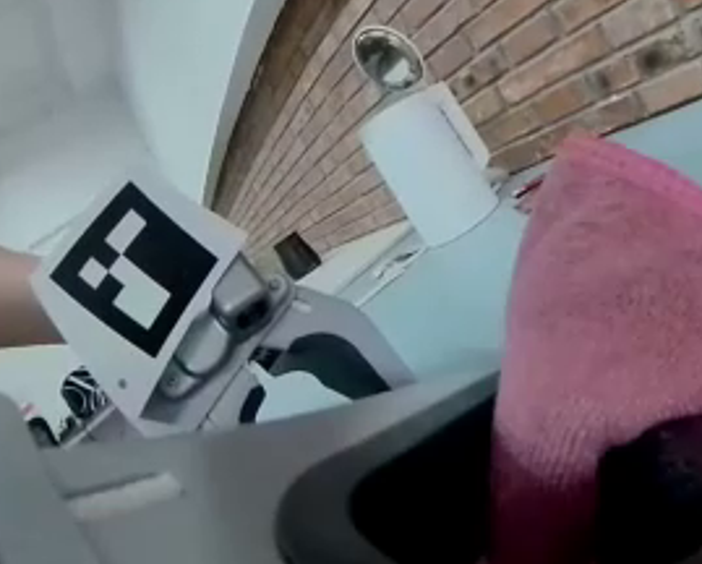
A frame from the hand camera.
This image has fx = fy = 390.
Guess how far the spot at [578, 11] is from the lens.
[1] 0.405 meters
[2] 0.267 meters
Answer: [1] 0.405 meters
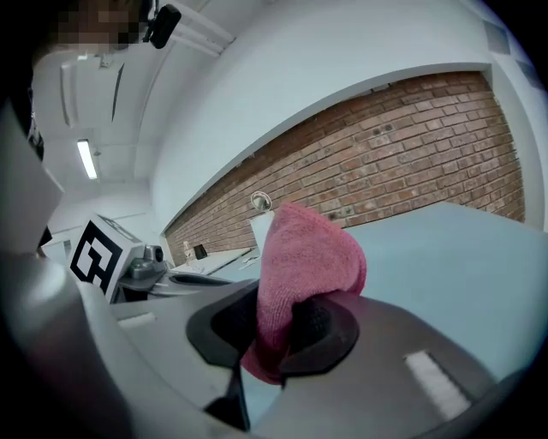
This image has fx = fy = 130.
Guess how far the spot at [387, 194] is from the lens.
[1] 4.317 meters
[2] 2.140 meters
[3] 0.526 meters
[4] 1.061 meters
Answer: [3] 0.526 meters
